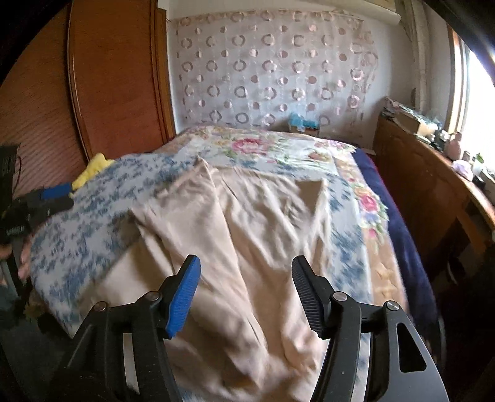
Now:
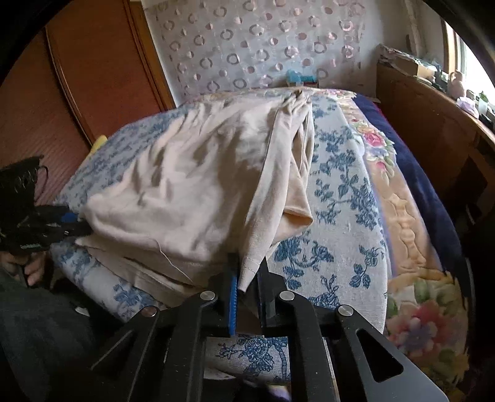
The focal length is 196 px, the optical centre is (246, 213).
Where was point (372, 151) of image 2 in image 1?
[366, 217]
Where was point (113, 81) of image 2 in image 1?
[121, 94]
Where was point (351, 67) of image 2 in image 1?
[353, 118]
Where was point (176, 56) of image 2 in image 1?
[186, 78]
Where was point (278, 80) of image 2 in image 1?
[280, 121]
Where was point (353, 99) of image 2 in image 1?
[352, 154]
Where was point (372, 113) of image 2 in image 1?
[369, 171]
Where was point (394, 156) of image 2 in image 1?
[385, 222]
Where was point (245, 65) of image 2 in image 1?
[251, 100]
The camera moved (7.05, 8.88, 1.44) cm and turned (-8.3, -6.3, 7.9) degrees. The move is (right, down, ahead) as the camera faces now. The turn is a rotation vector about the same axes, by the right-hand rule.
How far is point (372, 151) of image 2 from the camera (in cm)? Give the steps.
In image 1: (366, 217)
Lens distortion: too large to triangulate
Depth by eye: about 62.8 cm
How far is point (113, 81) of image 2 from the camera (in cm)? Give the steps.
In image 1: (121, 94)
Lens distortion: too large to triangulate
Depth by eye: about 74.4 cm
